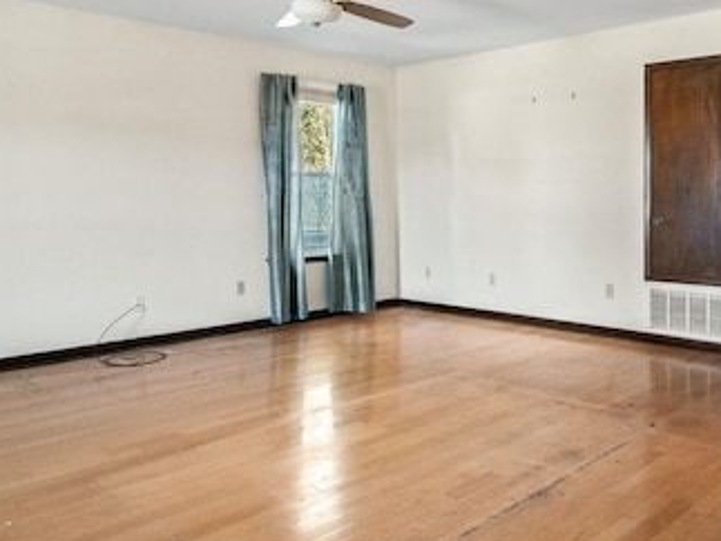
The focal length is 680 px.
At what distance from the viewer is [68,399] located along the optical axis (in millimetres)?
4702

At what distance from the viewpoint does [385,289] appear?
7.64 metres

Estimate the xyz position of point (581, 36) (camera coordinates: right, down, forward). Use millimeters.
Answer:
(1952, -2071, 5674)

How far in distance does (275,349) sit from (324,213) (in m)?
1.76

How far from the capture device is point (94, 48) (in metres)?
5.68

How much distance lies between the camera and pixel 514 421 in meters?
3.72

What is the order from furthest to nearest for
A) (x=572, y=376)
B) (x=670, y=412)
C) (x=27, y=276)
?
(x=27, y=276), (x=572, y=376), (x=670, y=412)

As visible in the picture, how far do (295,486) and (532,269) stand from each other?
12.5 ft

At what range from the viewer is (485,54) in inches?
258

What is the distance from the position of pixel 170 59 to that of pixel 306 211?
1.84 m

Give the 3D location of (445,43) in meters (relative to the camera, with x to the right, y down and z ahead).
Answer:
(0.80, -2.12, 6.21)

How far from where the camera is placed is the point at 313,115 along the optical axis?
6.98m

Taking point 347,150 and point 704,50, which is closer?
point 704,50

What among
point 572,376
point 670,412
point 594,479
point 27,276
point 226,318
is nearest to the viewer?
point 594,479

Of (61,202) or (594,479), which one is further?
(61,202)

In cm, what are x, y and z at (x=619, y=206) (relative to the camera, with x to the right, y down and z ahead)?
(221, -54, 552)

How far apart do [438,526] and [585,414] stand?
4.86 feet

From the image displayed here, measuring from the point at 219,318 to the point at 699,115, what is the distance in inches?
175

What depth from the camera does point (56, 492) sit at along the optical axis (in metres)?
3.25

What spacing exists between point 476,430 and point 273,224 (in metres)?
3.44

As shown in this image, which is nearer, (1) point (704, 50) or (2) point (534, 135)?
(1) point (704, 50)

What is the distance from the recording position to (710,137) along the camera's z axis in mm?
4793

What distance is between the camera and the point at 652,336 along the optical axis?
536 cm
